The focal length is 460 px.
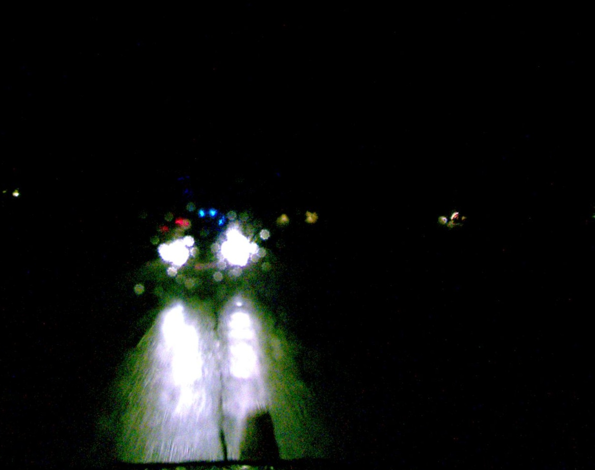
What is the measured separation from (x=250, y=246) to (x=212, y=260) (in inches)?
741

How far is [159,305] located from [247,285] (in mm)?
3054

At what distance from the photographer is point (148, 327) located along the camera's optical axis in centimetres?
729

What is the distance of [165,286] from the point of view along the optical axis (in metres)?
12.2

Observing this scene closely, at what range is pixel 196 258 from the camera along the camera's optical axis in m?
10.9

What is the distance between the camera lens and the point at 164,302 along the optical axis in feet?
31.5

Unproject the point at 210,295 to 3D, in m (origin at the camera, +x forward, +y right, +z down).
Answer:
(10.80, -2.16, 1.46)

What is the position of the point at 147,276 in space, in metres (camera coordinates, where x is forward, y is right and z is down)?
(14.36, -4.94, 1.38)

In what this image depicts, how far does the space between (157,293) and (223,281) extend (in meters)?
2.32

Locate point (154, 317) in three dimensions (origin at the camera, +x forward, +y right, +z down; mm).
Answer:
(8066, -2647, 1508)

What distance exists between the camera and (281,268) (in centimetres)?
1572

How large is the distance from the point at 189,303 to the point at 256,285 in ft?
5.94

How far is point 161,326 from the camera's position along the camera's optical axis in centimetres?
739

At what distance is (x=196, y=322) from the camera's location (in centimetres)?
765

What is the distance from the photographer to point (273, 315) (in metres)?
8.16

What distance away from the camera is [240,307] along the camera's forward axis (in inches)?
348
